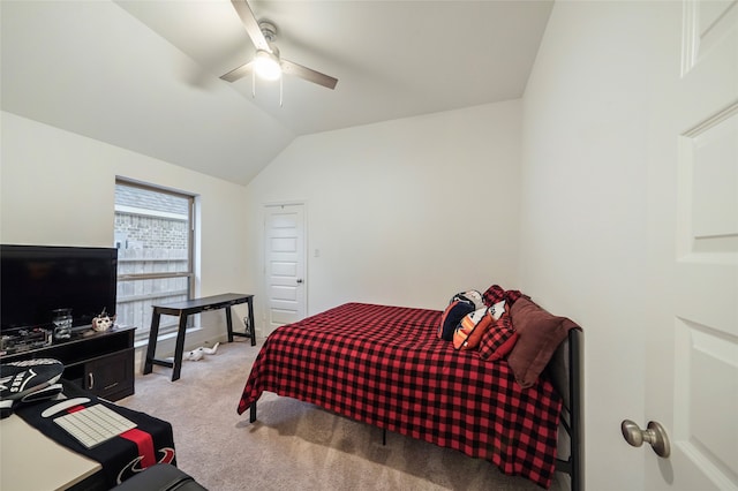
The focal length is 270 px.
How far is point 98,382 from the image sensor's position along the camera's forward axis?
226 centimetres

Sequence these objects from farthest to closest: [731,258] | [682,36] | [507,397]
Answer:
1. [507,397]
2. [682,36]
3. [731,258]

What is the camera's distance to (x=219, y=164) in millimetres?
3744

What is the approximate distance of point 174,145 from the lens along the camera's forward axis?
3143 mm

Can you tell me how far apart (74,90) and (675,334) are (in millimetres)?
3824

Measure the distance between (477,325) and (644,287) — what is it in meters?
1.06

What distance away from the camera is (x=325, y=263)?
3883mm

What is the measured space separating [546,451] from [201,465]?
6.69ft

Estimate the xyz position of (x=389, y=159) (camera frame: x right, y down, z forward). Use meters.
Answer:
(0.27, -1.15, 3.56)

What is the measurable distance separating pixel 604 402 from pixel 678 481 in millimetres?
713

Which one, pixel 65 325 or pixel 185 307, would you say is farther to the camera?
pixel 185 307

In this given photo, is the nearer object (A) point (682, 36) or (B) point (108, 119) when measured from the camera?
(A) point (682, 36)

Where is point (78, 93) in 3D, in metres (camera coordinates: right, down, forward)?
(-2.46, -1.28, 2.25)

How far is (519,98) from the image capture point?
2.95 m

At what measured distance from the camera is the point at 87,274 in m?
2.38

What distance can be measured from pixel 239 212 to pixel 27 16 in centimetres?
278

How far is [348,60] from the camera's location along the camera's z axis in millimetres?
2414

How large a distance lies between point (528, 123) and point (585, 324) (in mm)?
2115

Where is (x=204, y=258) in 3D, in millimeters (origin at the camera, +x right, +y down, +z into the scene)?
(-2356, 190, 3803)

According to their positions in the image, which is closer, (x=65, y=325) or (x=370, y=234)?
(x=65, y=325)

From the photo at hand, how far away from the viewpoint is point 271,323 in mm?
4230

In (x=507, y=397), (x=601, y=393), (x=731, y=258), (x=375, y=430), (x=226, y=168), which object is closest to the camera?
(x=731, y=258)

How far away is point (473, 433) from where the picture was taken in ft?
4.96
